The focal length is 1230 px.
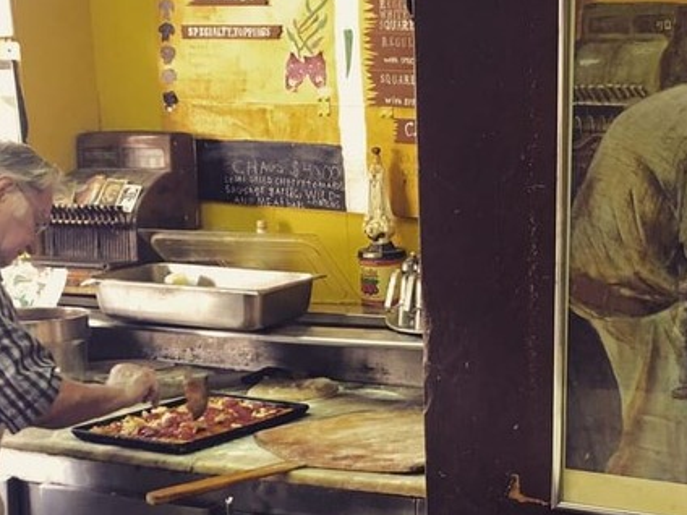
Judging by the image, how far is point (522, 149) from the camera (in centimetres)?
176

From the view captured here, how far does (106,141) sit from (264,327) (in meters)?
0.96

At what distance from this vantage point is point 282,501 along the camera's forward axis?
281cm

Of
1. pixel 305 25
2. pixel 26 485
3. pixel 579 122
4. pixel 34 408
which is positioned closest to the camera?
pixel 579 122

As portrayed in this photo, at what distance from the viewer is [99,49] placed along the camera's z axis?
415 centimetres

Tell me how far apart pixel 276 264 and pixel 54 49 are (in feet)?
3.36

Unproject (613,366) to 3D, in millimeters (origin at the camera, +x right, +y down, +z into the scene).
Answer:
(381, 155, 1724)

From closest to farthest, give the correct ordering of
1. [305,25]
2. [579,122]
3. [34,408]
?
1. [579,122]
2. [34,408]
3. [305,25]

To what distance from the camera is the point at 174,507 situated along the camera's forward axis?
2.92 metres

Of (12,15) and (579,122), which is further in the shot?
(12,15)

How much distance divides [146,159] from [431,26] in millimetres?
2247

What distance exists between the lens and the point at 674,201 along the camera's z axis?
5.49ft

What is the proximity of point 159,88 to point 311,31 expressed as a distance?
1.97ft

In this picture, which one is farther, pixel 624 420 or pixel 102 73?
pixel 102 73

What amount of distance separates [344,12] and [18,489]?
1655mm

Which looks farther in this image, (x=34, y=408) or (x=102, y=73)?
(x=102, y=73)

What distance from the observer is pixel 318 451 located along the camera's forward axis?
286 centimetres

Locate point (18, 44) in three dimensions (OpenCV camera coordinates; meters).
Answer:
(-1.00, -0.66, 3.86)

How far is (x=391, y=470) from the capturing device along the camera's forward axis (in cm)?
270

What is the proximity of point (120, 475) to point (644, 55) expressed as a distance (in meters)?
1.83

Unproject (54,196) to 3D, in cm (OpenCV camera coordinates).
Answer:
(-70, -15, 299)

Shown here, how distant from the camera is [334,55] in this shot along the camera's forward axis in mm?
3732

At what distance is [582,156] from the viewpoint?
1.71 metres
